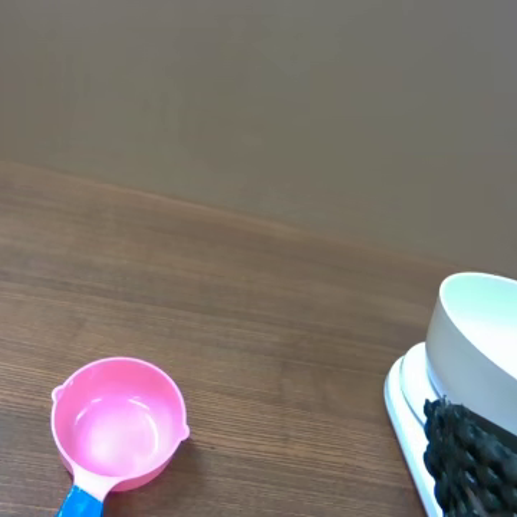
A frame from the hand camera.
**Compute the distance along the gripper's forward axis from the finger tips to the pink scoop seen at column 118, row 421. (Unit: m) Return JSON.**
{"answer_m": 0.143}

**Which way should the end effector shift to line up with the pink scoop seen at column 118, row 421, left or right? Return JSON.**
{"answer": "left"}

